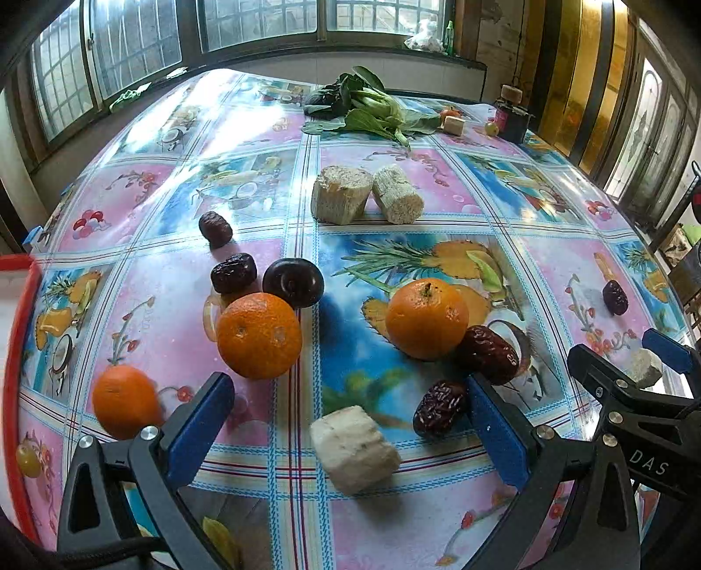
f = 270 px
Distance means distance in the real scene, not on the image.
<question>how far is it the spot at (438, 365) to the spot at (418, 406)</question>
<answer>0.9 inches</answer>
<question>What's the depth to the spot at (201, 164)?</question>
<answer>9.7 inches</answer>
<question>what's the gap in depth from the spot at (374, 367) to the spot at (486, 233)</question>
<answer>2.2 inches</answer>
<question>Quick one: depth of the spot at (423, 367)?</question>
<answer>4.7 inches</answer>
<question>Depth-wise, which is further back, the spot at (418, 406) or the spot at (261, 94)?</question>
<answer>the spot at (261, 94)</answer>
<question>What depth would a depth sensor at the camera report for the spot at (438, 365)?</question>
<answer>4.7 inches</answer>
